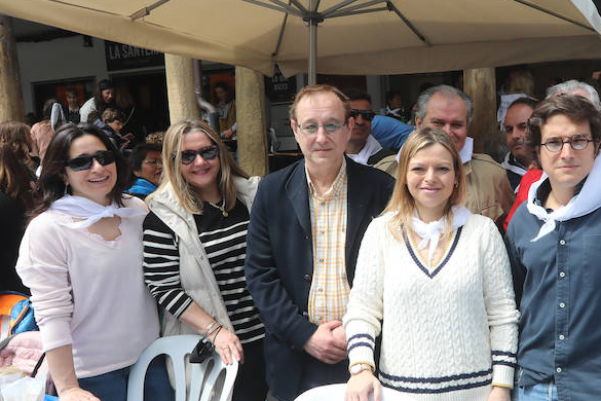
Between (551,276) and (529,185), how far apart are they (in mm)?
652

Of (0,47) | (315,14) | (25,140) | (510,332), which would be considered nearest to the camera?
(510,332)

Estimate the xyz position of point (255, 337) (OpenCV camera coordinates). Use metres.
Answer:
(-0.17, 0.59, 2.80)

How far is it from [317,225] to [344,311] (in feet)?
1.16

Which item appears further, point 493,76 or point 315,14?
point 493,76

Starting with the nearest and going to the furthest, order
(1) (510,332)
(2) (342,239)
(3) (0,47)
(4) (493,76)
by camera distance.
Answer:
1. (1) (510,332)
2. (2) (342,239)
3. (4) (493,76)
4. (3) (0,47)

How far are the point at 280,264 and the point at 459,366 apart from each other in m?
0.87

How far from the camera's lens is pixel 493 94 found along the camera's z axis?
5.51 metres

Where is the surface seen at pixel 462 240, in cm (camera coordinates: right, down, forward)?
(55, 14, 206)

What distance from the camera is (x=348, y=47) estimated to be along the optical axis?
4073mm

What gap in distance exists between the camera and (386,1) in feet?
10.6

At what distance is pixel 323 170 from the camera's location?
2499mm

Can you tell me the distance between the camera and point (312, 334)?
2.41 m

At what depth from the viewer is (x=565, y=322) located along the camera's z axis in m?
1.90

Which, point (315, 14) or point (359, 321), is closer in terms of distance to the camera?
point (359, 321)

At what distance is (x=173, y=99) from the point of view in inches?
245

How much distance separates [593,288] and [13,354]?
2.23 m

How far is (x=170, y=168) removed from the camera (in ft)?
9.03

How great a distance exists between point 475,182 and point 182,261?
56.7 inches

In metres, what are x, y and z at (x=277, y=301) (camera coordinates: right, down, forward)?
(-0.07, 0.39, 2.51)

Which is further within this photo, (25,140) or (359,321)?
(25,140)

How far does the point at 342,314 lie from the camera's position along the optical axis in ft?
8.06

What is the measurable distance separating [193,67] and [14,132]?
2.56 m
